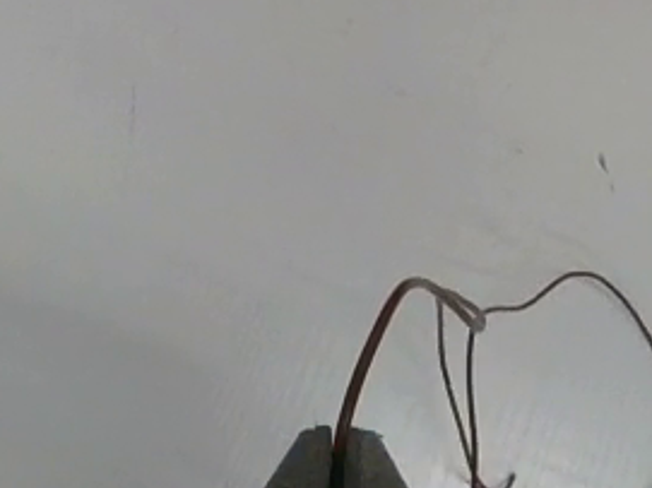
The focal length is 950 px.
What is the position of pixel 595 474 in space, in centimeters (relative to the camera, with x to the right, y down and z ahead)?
(10.0, 8.8, 34.7)

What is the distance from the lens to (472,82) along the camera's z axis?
0.382 m

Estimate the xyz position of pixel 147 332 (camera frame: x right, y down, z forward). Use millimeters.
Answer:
(-70, 35, 358)

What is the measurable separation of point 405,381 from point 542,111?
0.121 m

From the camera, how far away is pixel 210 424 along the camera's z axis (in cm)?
35.0

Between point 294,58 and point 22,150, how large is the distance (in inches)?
4.44

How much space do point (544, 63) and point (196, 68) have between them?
139 millimetres

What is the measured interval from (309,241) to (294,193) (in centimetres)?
2.0

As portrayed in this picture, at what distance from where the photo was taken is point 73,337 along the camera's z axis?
357 mm

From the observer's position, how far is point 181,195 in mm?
370

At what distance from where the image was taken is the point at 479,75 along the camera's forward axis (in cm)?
38.2

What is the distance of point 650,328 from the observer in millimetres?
359

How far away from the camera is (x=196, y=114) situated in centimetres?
37.8

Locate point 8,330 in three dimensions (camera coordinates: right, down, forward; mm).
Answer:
(-124, 34, 358)

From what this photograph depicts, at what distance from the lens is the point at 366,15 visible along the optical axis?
38.8cm

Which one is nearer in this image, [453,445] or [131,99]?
[453,445]

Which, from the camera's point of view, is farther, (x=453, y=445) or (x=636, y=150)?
(x=636, y=150)

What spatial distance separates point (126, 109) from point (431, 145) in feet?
0.397

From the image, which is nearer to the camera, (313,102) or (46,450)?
(46,450)

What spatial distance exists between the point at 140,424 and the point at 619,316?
188mm

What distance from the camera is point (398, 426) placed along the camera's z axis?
1.150 ft
